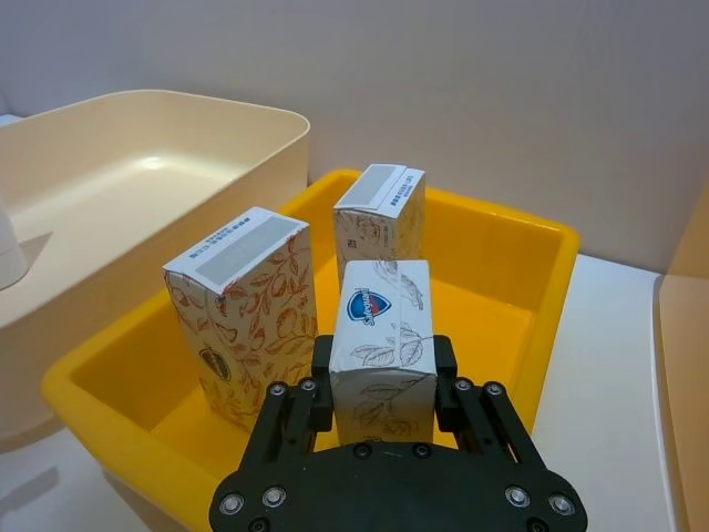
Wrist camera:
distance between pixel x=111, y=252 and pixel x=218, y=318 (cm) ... 24.5
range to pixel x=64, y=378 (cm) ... 17.2
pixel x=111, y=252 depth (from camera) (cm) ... 36.7
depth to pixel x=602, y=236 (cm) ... 36.4
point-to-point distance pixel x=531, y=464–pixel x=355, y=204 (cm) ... 14.3
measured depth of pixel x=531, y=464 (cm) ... 12.3
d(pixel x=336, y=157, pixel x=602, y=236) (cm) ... 25.3
